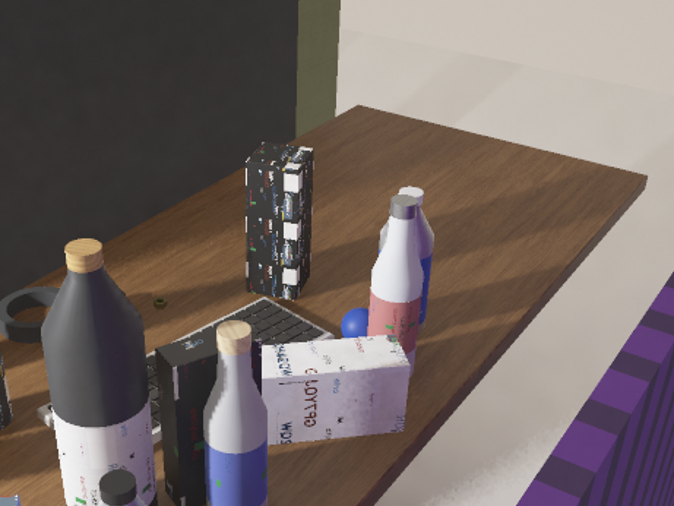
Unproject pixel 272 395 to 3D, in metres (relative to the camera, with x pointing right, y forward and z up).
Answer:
(-0.069, 0.988, -0.153)

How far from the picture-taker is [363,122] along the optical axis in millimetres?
1893

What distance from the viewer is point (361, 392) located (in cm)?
101.2

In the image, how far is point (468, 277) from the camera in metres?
1.366

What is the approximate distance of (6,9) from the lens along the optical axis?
133.4cm

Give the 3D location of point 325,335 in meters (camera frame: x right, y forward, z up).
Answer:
(-0.015, 1.192, -0.106)

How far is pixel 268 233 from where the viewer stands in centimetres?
124.9

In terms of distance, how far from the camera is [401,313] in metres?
1.086

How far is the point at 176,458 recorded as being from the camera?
89.2 cm

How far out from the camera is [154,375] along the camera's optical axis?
43.21 inches

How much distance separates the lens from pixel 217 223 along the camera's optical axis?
1484mm
